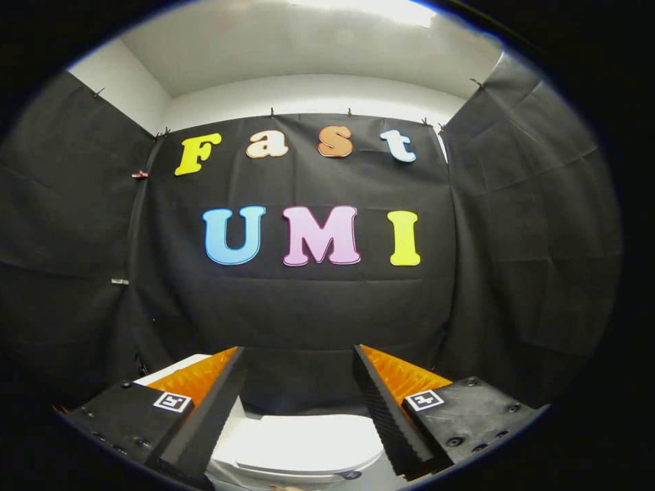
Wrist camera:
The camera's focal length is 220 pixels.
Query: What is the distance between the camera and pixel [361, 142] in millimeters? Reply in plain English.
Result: Looks like 1233 millimeters.
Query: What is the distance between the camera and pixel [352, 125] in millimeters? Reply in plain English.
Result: Looks like 1288 millimeters.
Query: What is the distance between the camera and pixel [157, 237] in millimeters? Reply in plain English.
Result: Looks like 925 millimeters.
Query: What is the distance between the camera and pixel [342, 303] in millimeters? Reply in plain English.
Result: Looks like 900 millimeters.
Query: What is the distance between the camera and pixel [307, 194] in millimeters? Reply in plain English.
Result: Looks like 1060 millimeters.
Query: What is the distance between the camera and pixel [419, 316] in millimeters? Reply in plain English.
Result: Looks like 915 millimeters.
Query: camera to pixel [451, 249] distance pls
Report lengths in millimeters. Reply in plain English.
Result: I'd say 1012 millimeters.
